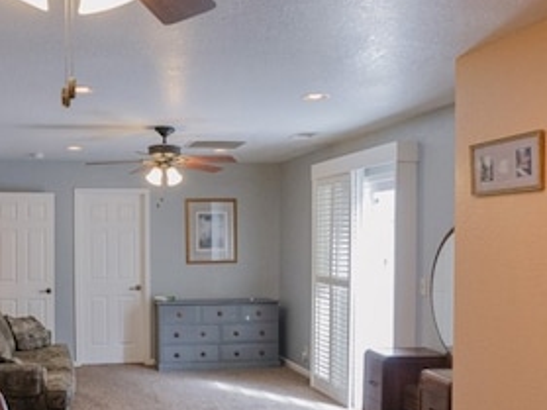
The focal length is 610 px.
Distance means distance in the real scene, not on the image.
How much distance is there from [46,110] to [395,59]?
2.20 m

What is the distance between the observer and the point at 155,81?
11.1 feet

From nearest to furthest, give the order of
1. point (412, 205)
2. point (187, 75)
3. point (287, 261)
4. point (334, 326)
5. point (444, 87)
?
point (187, 75)
point (444, 87)
point (412, 205)
point (334, 326)
point (287, 261)

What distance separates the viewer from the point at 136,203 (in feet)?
22.7

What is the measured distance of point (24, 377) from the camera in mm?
3779

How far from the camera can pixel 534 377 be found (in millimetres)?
2723

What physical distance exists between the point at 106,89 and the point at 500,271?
7.31 feet

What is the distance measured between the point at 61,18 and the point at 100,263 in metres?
4.68

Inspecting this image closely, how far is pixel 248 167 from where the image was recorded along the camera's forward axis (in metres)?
7.37

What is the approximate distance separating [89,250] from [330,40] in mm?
4628

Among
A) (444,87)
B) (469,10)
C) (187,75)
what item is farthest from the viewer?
(444,87)

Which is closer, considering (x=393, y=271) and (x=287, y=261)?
(x=393, y=271)

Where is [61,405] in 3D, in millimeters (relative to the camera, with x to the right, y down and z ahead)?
(-1428, 1358, 3893)

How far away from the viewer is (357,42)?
2912 millimetres

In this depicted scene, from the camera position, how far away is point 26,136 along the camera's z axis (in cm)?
490

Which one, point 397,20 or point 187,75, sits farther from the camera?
point 187,75

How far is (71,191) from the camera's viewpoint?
665 centimetres

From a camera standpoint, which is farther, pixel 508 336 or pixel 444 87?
pixel 444 87

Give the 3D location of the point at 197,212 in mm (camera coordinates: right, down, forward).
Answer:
(-906, 97, 7115)

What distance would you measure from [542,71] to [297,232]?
168 inches

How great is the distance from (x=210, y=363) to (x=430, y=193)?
3240 millimetres

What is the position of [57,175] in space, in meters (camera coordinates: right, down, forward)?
(-2.42, -0.34, 6.61)

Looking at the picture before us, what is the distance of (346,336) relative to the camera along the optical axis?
5.48 metres
